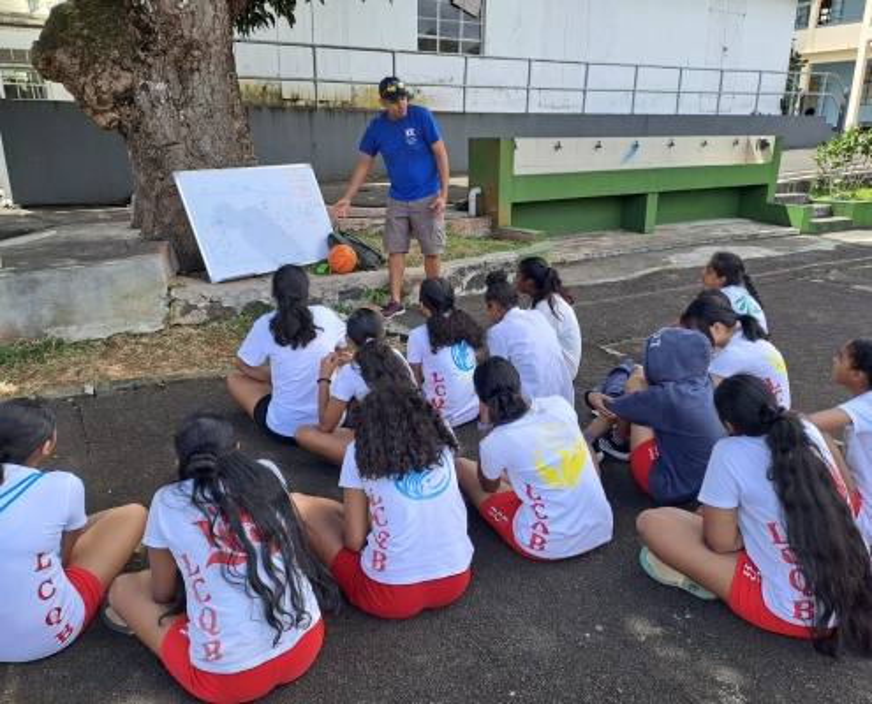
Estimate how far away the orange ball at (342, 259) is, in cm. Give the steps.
Edge pixels: (327, 259), (357, 259)
Real size ≈ 28.1 cm
Apparent size = 357 - 327 = 30 px
Focal length ≈ 700 px
Distance = focal length * real size / apparent size = 700 * 28.1 / 30 = 655.7 cm
